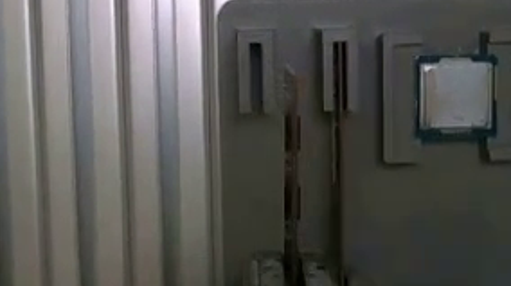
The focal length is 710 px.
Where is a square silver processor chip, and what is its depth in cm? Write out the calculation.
Location: (456, 85)
Endpoints: (456, 58), (456, 132)
Apparent size = 132 - 58 = 74 px
Real size ~ 3.2 cm
Depth = focal length * real size / apparent size = 710 * 3.2 / 74 = 30.7 cm
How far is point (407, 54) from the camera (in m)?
0.313
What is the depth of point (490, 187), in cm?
32.5
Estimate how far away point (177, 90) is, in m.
0.329
